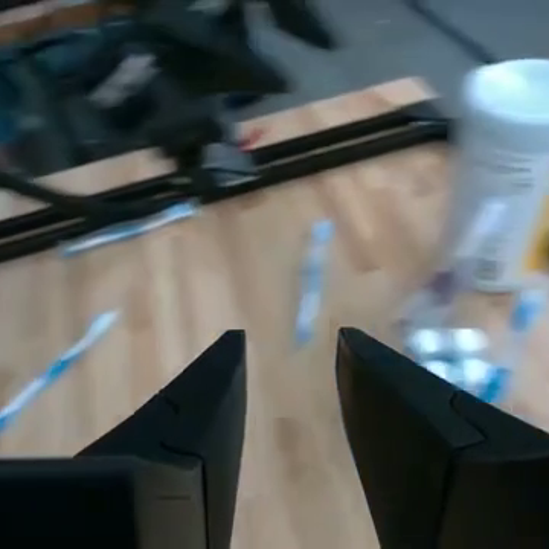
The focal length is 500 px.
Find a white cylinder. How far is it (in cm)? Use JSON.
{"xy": [536, 99], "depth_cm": 40.0}
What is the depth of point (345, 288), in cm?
57.2
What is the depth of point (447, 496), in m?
0.064
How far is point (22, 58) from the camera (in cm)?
151.8
